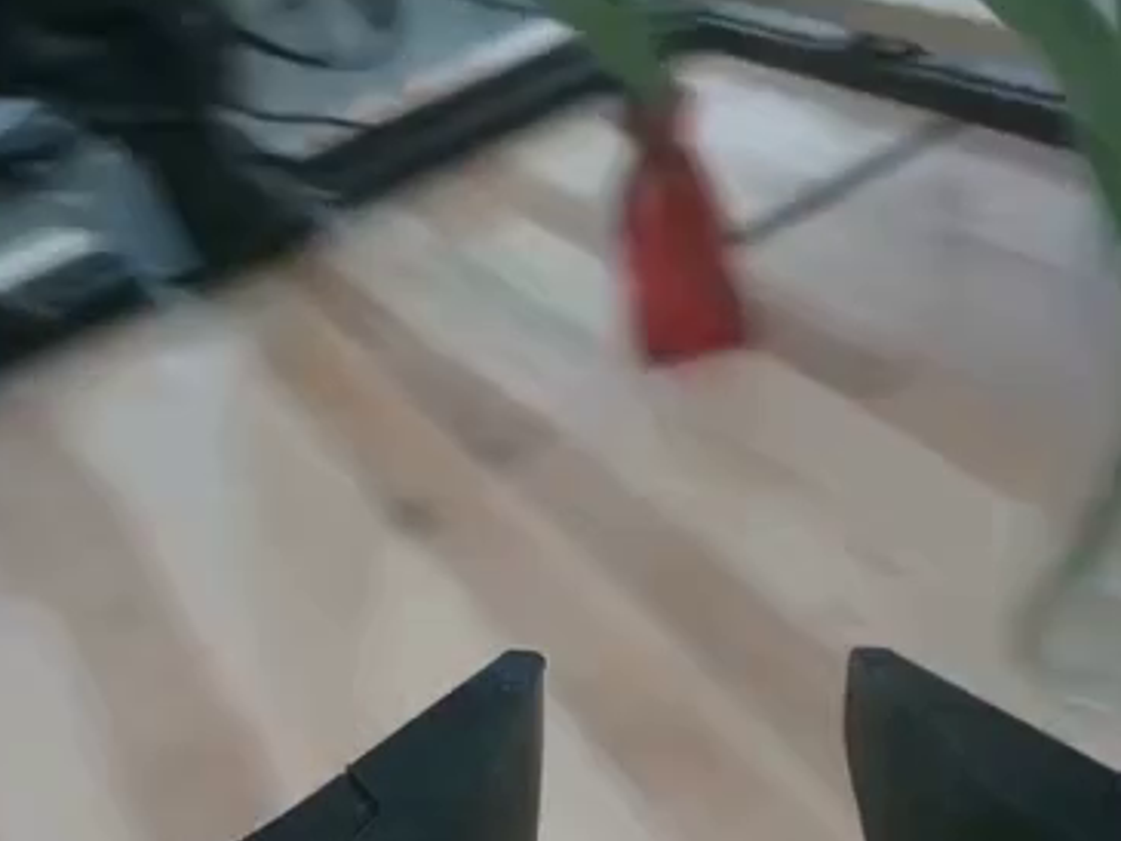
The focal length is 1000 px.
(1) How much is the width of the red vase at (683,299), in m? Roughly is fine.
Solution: 0.04 meters
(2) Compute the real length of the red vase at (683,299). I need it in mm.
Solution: 110 millimeters
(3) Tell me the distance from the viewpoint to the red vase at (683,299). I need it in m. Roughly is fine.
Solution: 0.44 meters
